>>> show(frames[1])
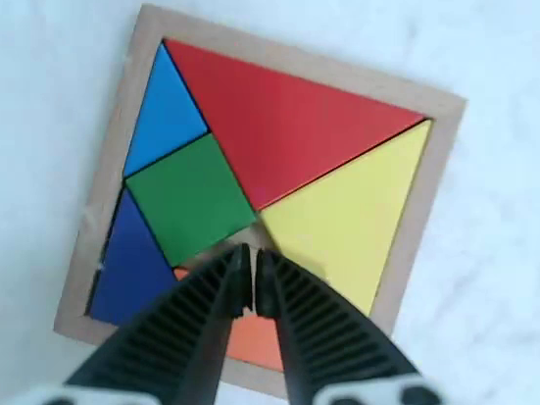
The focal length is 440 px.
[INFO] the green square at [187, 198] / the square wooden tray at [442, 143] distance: 9.2 centimeters.
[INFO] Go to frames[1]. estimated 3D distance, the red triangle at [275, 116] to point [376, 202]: 4.7 centimeters.
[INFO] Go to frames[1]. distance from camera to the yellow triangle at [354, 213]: 15.7 centimeters.
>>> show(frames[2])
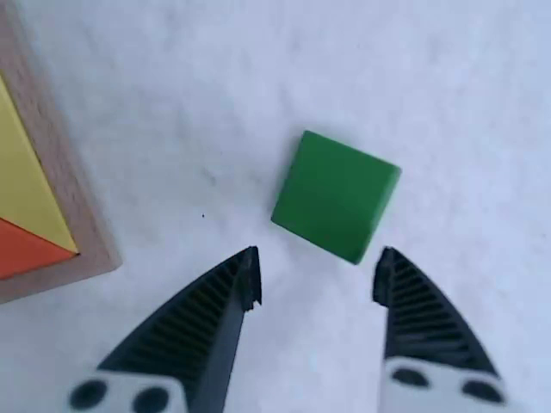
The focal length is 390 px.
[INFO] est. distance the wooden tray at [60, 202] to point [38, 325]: 5.6 centimeters.
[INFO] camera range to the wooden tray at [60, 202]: 14.7 centimeters.
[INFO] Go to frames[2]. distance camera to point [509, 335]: 15.7 centimeters.
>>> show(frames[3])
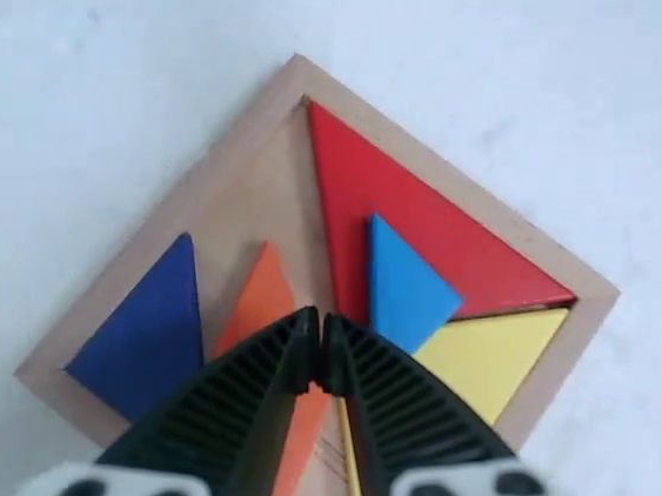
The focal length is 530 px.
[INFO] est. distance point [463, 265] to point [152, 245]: 8.8 centimeters.
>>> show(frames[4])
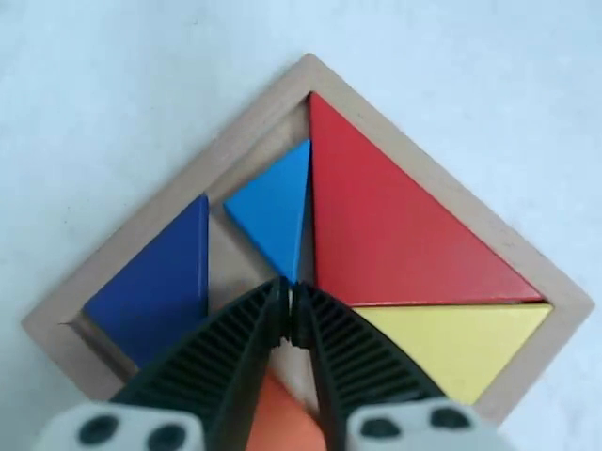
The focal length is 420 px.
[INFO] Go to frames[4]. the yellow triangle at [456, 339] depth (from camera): 12.9 centimeters.
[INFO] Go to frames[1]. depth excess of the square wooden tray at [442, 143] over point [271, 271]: 3.5 centimeters.
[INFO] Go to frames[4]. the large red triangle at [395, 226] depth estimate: 13.3 centimeters.
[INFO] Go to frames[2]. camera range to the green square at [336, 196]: 13.7 centimeters.
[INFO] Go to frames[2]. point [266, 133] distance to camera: 14.3 centimeters.
